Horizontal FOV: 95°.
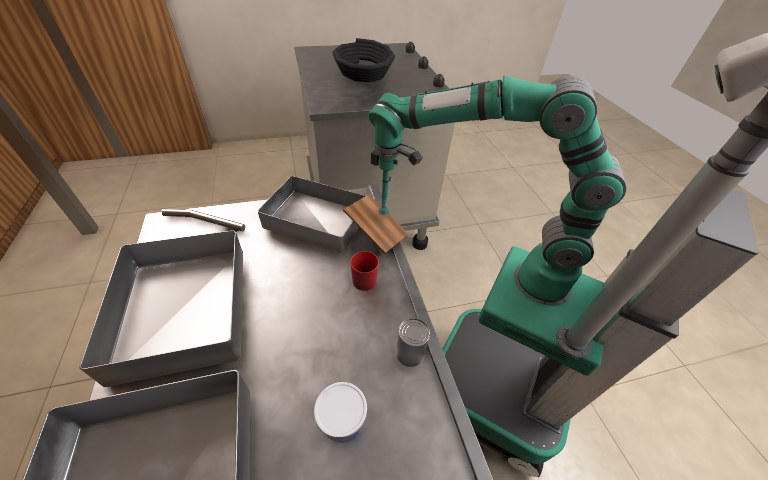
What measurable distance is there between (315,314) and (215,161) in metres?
2.452

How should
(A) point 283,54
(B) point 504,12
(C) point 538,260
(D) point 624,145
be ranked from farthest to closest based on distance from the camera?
(D) point 624,145
(B) point 504,12
(A) point 283,54
(C) point 538,260

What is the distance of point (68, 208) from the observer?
2.101 meters

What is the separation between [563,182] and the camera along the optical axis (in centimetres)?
289.7

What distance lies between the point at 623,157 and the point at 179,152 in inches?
152.56

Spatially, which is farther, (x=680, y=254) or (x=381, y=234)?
(x=381, y=234)

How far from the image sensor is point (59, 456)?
0.630 m

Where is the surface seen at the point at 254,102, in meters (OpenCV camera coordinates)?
(-1.062, -1.128, 2.909)

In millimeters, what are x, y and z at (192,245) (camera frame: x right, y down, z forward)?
(-521, 15, 965)

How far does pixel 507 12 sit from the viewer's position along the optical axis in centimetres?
290.4

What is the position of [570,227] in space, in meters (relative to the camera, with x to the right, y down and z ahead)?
(0.466, -0.031, 0.886)

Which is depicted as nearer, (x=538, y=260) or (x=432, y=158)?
(x=538, y=260)

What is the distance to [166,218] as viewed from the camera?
3.651ft

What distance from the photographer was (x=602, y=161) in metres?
0.758

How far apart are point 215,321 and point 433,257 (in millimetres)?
1574

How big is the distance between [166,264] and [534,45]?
3.433 metres

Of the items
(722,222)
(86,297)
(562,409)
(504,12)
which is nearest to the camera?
(722,222)

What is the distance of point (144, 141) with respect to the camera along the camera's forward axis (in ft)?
9.229

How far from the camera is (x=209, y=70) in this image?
8.737ft

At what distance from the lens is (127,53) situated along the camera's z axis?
2381 millimetres

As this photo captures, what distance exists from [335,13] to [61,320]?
2578mm

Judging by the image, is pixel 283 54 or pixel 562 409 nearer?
pixel 562 409

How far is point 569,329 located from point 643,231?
2.112m
